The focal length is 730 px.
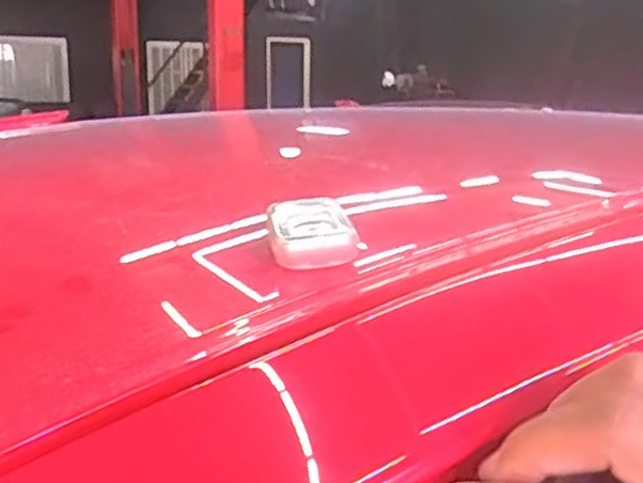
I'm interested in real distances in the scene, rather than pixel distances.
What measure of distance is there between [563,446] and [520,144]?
0.758 metres

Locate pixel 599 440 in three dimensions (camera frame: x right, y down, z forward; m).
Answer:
(0.081, 0.058, 0.216)

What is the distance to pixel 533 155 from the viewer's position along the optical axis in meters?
0.926

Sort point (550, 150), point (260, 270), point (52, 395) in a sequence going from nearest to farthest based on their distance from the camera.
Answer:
point (52, 395) < point (260, 270) < point (550, 150)

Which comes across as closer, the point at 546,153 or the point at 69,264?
the point at 69,264

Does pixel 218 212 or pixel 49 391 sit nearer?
pixel 49 391

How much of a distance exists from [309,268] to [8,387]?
0.138 metres

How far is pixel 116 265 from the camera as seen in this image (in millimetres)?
365

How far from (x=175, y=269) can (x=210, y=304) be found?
0.131 feet

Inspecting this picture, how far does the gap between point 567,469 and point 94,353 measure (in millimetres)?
177

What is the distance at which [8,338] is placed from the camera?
0.303m

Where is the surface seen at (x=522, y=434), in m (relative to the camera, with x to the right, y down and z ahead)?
(0.064, 0.061, 0.235)

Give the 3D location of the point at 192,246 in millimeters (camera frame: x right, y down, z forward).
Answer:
(-65, 2, 373)

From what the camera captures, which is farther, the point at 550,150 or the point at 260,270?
the point at 550,150

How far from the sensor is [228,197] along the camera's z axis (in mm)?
463

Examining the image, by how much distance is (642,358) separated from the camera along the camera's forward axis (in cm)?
23.9

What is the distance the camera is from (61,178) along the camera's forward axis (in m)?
0.554

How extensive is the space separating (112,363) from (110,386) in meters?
0.014

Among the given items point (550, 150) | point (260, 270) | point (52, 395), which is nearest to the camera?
point (52, 395)

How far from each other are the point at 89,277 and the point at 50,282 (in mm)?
18

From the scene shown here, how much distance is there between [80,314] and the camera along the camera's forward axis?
0.319 metres

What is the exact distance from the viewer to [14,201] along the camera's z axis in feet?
1.659

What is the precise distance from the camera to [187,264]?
35.7 centimetres
